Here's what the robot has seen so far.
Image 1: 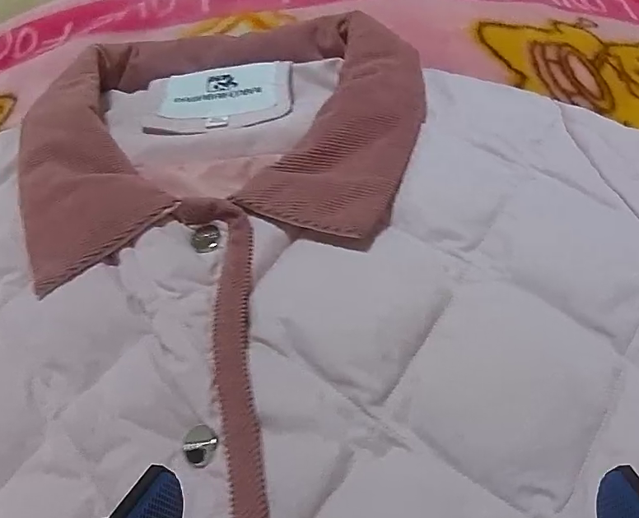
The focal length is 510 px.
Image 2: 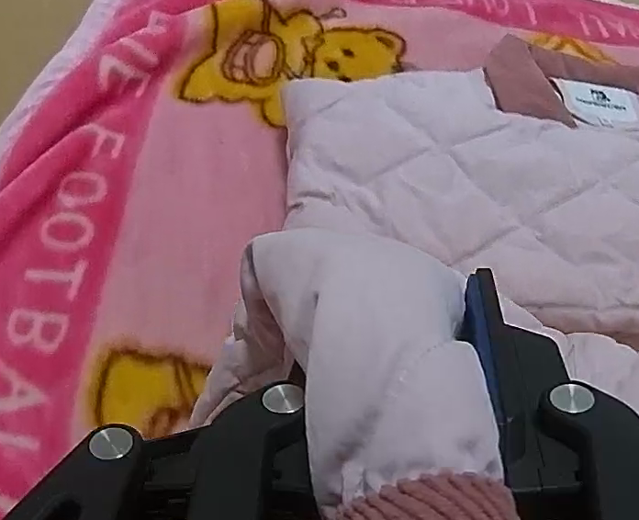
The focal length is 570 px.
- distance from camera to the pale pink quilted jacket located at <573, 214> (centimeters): 30.8
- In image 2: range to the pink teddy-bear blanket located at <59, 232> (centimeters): 36.6
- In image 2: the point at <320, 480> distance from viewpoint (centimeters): 7.7
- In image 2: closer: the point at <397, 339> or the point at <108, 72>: point at <397, 339>
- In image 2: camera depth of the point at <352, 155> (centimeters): 34.0
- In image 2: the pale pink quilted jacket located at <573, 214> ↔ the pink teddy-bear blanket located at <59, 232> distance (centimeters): 33.6
